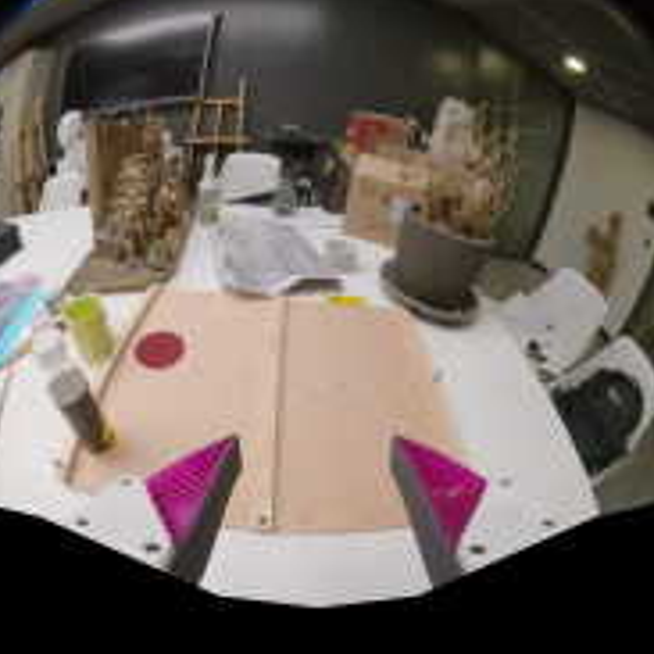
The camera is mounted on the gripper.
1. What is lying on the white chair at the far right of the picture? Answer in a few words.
A black backpack.
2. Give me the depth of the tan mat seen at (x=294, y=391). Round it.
About 47 centimetres
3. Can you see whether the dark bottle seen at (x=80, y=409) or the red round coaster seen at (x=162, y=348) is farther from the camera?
The red round coaster
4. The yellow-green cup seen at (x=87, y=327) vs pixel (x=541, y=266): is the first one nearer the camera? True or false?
True
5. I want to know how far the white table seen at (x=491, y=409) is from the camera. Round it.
About 50 centimetres
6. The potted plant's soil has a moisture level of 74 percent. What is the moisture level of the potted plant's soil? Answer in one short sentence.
The soil's moisture level is 74 percent.
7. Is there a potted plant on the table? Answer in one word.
Yes
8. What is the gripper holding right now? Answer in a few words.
Nothing, it is empty.
